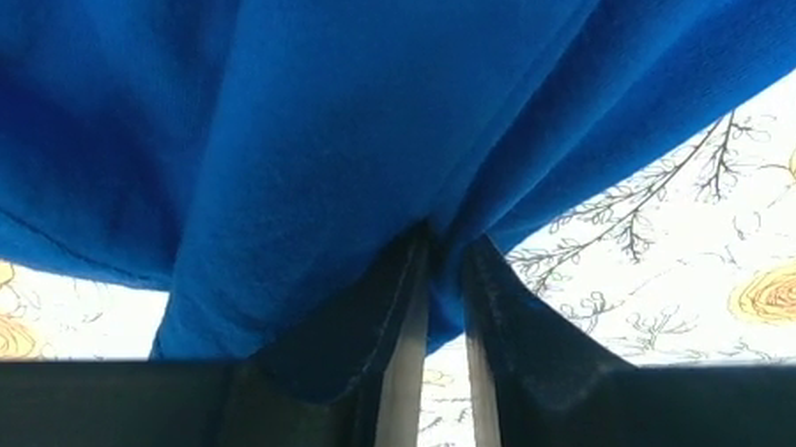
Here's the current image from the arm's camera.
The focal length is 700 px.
Give the distance from the end effector fingertips to the blue fabric located at <260, 0>. Report lengths in cm. Round it. Digits only. 7
